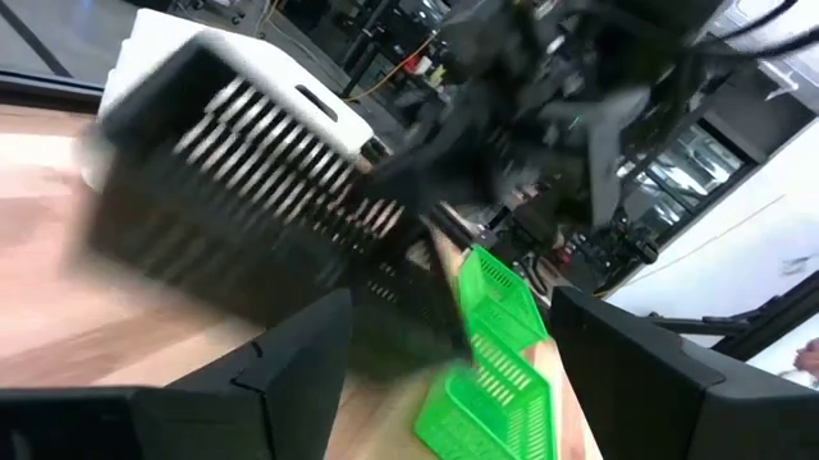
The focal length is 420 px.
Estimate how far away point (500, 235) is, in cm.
77.2
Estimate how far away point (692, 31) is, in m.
0.209
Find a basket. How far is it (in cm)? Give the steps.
Pixel: (493, 307)
Edge pixels: (461, 273), (544, 339)
Apparent size = sqrt((544 - 461)^2 + (339 - 273)^2) = 106 px
Real size: about 14.3 cm
Depth = focal length * real size / apparent size = 420 * 14.3 / 106 = 56.7 cm
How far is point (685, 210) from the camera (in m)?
3.337
